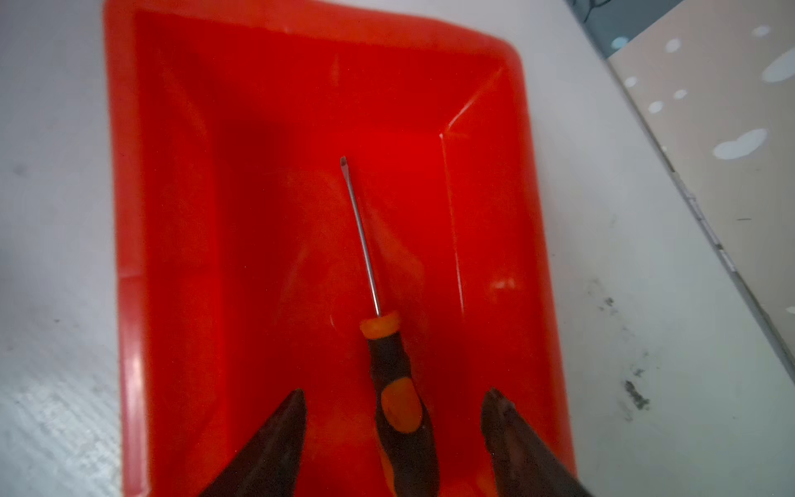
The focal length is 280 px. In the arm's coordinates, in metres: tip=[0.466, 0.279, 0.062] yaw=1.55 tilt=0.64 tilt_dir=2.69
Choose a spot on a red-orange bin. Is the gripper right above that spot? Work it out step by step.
Red-orange bin: at (124, 215)
Where the gripper would land: (374, 377)
Error right in the picture: about -0.072 m
Error up in the picture: about 0.055 m
Picture right, in the arm's axes = (cos(yaw), sin(yaw)) = (cos(1.55), sin(1.55)) = (0.021, 1.000)
Picture up, in the arm's axes = (-sin(yaw), cos(yaw)) = (-1.000, 0.021)
Move = error right * picture right + error up * picture up = -0.072 * (0.021, 1.000) + 0.055 * (-1.000, 0.021) = (-0.057, -0.071) m
Target = tip + move = (0.466, 0.279) + (-0.057, -0.071) = (0.409, 0.208) m
Distance to move = sqrt((-0.057)^2 + (-0.071)^2) = 0.091 m
Lined up (within 0.02 m)? 0.091 >= 0.02, so no
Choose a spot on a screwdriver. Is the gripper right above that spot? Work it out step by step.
Screwdriver: at (398, 387)
Where the gripper would land: (374, 377)
Error right in the picture: about 0.010 m
Error up in the picture: about -0.004 m
Picture right, in the arm's axes = (cos(yaw), sin(yaw)) = (cos(1.55), sin(1.55)) = (0.021, 1.000)
Picture up, in the arm's axes = (-sin(yaw), cos(yaw)) = (-1.000, 0.021)
Move = error right * picture right + error up * picture up = 0.010 * (0.021, 1.000) + (-0.004) * (-1.000, 0.021) = (0.004, 0.010) m
Target = tip + move = (0.466, 0.279) + (0.004, 0.010) = (0.470, 0.289) m
Distance to move = sqrt(0.004^2 + 0.010^2) = 0.011 m
Lined up (within 0.02 m)? 0.011 < 0.02, so yes
